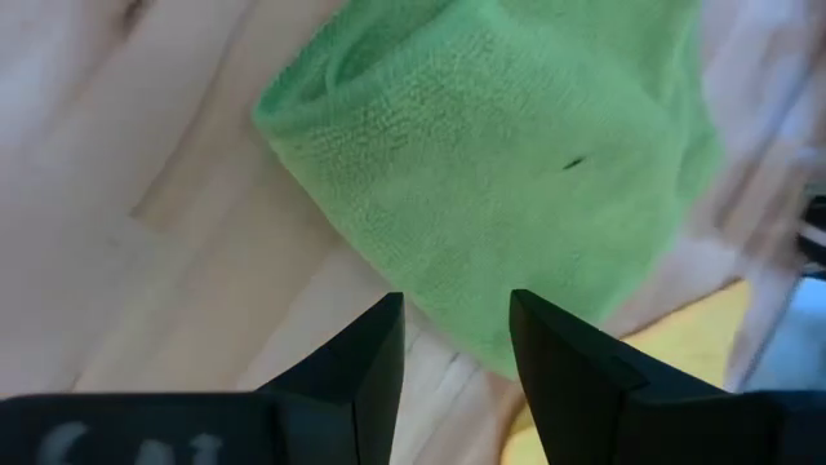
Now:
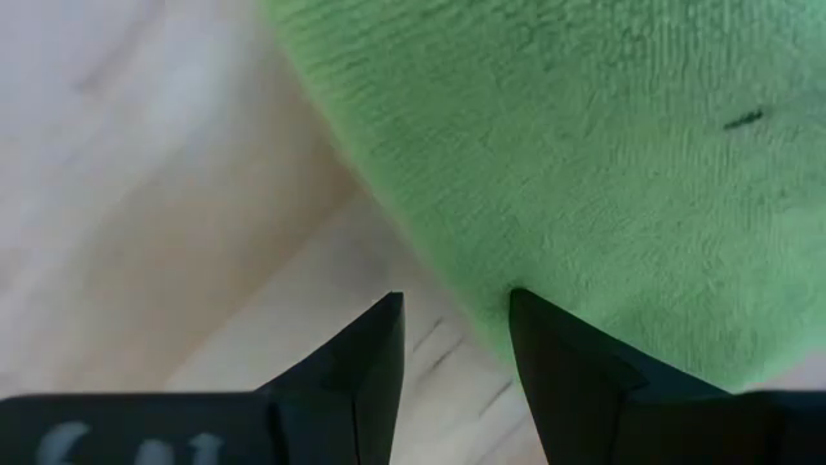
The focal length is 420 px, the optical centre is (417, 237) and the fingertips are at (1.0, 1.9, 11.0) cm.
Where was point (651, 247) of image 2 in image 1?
[535, 243]
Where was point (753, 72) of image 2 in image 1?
[572, 138]
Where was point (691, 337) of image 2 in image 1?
[568, 292]
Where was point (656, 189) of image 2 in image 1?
[532, 208]
